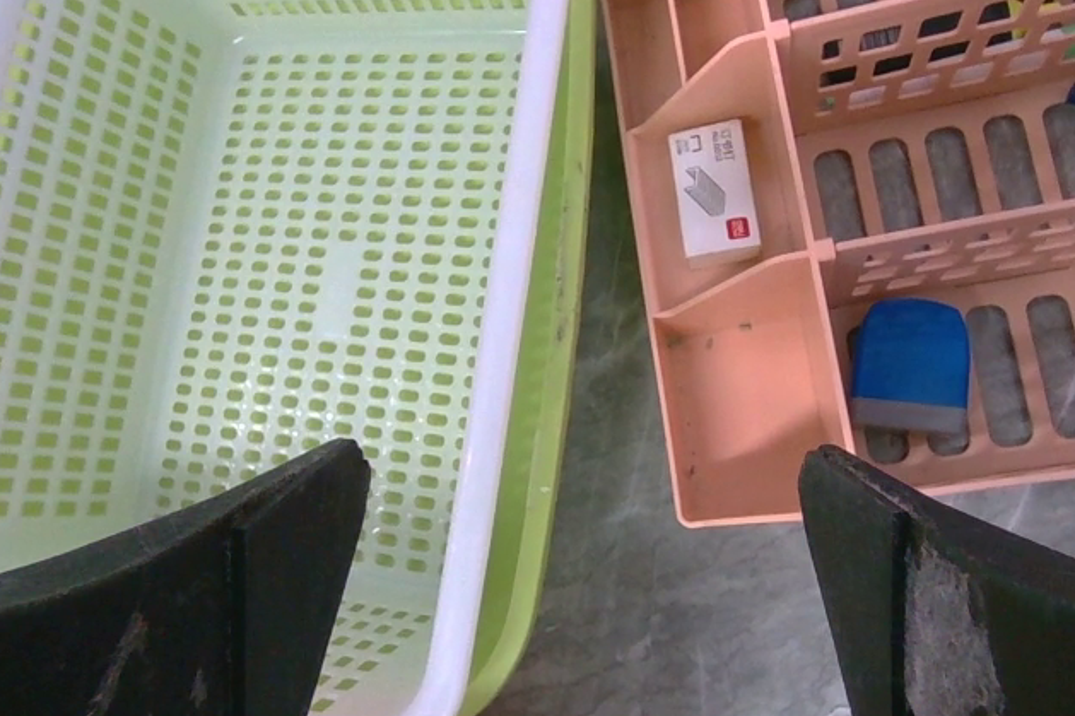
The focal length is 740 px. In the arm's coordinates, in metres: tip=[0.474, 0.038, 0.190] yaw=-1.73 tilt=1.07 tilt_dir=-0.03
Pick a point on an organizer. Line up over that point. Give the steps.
Organizer: pixel (951, 192)
Spot straight below the gripper: (680, 485)
Error right in the image ≈ 0.115 m
Error up in the image ≈ 0.126 m
Image right, in the arm's axes = (cos(yaw), sin(yaw)) = (cos(-1.73), sin(-1.73)) = (-0.159, -0.987)
Image up, in the arm's axes = (-sin(yaw), cos(yaw)) = (0.987, -0.159)
Move = error right * image right + error up * image up = 0.115 * (-0.159, -0.987) + 0.126 * (0.987, -0.159) = (0.106, -0.134) m
New position = tip + move = (0.474, 0.038) + (0.106, -0.134) = (0.580, -0.096) m
Length of the move = sqrt(0.106^2 + (-0.134)^2) = 0.171 m
Lined up already (within 0.02 m)? 0.171 >= 0.02, so no
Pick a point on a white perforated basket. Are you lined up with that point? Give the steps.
White perforated basket: pixel (211, 279)
Spot straight below the gripper: (680, 485)
Error right in the image ≈ -0.247 m
Error up in the image ≈ 0.107 m
Image right, in the arm's axes = (cos(yaw), sin(yaw)) = (cos(-1.73), sin(-1.73)) = (-0.159, -0.987)
Image up, in the arm's axes = (-sin(yaw), cos(yaw)) = (0.987, -0.159)
Move = error right * image right + error up * image up = -0.247 * (-0.159, -0.987) + 0.107 * (0.987, -0.159) = (0.145, 0.227) m
New position = tip + move = (0.474, 0.038) + (0.145, 0.227) = (0.619, 0.265) m
Length of the move = sqrt(0.145^2 + 0.227^2) = 0.269 m
Lined up (within 0.02 m)? 0.269 >= 0.02, so no
